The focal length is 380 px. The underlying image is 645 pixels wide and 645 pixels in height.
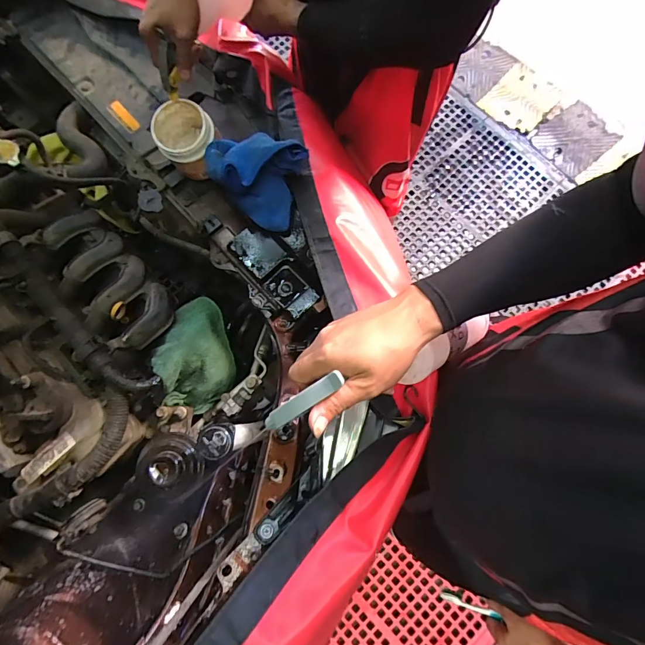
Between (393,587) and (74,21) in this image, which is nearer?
(74,21)

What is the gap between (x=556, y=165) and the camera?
1.466m

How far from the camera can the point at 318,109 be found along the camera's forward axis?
0.722m

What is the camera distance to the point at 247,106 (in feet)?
2.199

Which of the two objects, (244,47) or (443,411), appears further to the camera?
(244,47)

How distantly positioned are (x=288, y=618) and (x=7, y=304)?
2.066 feet

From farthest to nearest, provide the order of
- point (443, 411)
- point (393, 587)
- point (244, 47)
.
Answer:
point (393, 587) → point (244, 47) → point (443, 411)

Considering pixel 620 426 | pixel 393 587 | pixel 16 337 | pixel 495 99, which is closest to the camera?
pixel 620 426

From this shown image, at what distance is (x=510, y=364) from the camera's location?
35.2 centimetres

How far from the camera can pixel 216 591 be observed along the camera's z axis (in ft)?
1.441

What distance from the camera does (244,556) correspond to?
45.6cm

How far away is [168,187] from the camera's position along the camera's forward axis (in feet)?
2.264

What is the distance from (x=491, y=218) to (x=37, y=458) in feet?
4.900

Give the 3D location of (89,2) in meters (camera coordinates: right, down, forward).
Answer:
(-0.419, -0.576, 0.689)

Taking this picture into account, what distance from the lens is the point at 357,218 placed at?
624 mm

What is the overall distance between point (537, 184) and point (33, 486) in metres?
1.690

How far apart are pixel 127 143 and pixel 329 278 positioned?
46.8 cm

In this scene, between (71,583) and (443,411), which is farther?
(71,583)

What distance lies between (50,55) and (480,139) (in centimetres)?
138.4

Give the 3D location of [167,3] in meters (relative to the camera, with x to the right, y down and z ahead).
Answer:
(-0.195, -0.401, 0.482)

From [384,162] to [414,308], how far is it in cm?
48.3

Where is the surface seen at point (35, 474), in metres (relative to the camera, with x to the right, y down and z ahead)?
(-0.416, 0.221, 0.555)

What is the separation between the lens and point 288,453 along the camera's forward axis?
51.9 cm
